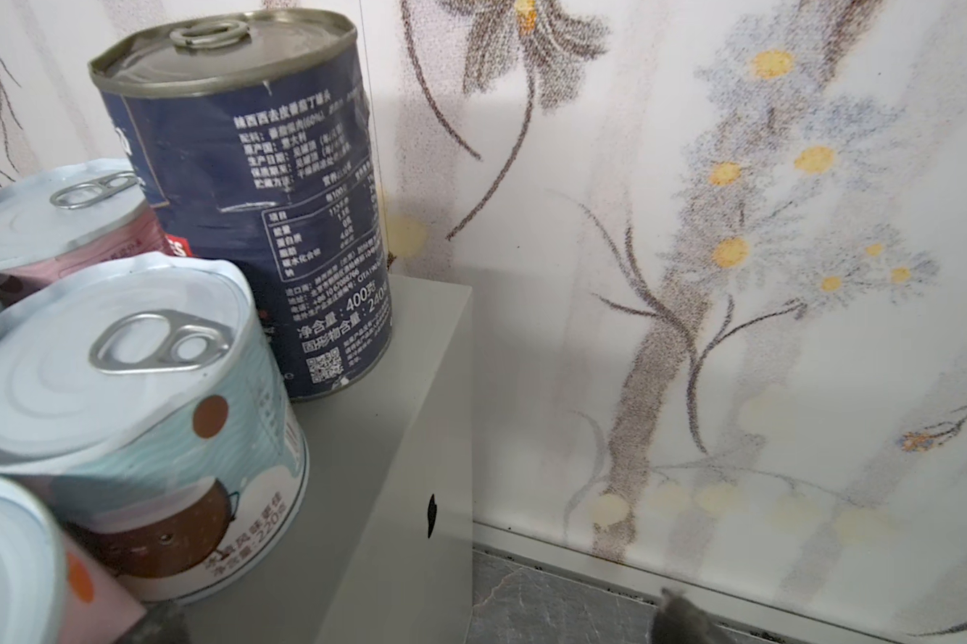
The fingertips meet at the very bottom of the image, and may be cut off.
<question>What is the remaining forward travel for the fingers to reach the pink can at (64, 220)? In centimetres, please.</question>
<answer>The along-axis distance from the fingertips to the pink can at (64, 220) works out to 11.7 cm.</answer>
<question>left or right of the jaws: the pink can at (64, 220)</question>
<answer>Relative to the gripper, the pink can at (64, 220) is on the left.</answer>
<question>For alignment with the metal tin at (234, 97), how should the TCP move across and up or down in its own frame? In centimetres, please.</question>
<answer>The in-plane displacement from the gripper axis to the metal tin at (234, 97) amounts to 4.4 cm to the left and 8.5 cm up.</answer>
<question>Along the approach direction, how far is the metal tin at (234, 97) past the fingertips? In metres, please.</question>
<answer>Along the tool axis, the metal tin at (234, 97) sits beyond the tool tip by 0.073 m.</answer>
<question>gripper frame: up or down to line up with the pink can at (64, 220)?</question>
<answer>In gripper coordinates, pointing straight at the pink can at (64, 220) requires the gripper to move up.</answer>
